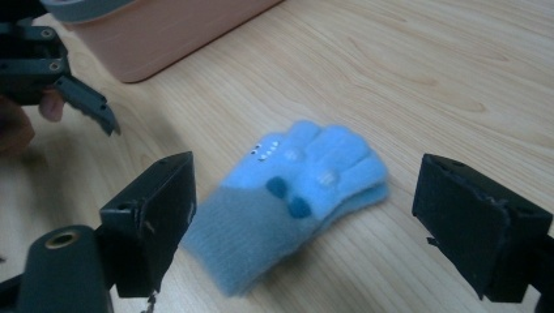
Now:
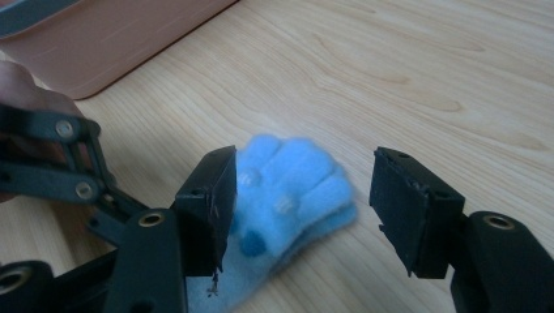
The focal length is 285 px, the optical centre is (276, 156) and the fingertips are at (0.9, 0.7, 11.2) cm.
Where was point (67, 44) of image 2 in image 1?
[130, 32]
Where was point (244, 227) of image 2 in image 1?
[291, 194]
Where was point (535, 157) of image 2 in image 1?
[549, 154]
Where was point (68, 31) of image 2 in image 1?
[133, 21]
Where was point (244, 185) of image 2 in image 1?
[291, 160]
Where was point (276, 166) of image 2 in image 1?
[317, 147]
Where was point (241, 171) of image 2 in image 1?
[287, 149]
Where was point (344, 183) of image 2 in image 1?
[378, 164]
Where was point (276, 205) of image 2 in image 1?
[319, 178]
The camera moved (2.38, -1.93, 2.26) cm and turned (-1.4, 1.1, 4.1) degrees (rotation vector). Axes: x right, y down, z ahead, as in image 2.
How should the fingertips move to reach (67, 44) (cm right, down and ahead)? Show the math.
Match in image 1: (130, 32)
Lens distortion: small
Without the rotation = (130, 32) rotated by (1.4, -1.1, -4.1) degrees = (112, 34)
Parallax in x = 112 − 67 = 45 px
Pixels from centre = 112 − 276 = -164 px
Depth = (focal length × move right − pixels from centre × move ahead) / parallax = (285 × 2.38 − (-164) × 2.26) / 45 = (678.3 − (-370.64)) / 45 = 1048.94 / 45 = 23.3 cm
Right of the camera ≈ -17.3 cm
Down from the camera ≈ -9.2 cm
From the fingertips = (right, down, depth) − fingertips = (-17.3, -9.2, 23.3) − (0.9, 0.7, 11.2) = (-18.2, -9.9, 12.1) cm
Would the fingertips close on that exact spot? no
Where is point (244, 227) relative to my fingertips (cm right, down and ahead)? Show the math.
Match in image 1: (291, 194)
Lens distortion: small
Without the rotation = (291, 194) rotated by (1.4, -1.1, -4.1) degrees = (288, 186)
Parallax in x = 288 − 244 = 44 px
Pixels from centre = 288 − 276 = 12 px
Depth = (focal length × move right − pixels from centre × move ahead) / parallax = (285 × 2.38 − 12 × 2.26) / 44 = (678.3 − 27.12) / 44 = 651.18 / 44 = 14.8 cm
Right of the camera = (x − centre x) × depth / focal length = (244 − 276) × 14.8 / 285 = -1.7 cm
Down from the camera = (y − centre y) × depth / focal length = (227 − 156) × 14.8 / 285 = 3.7 cm
From the fingertips = (right, down, depth) − fingertips = (-1.7, 3.7, 14.8) − (0.9, 0.7, 11.2) = (-2.6, 3.0, 3.6) cm
Would the fingertips close on that exact spot? no
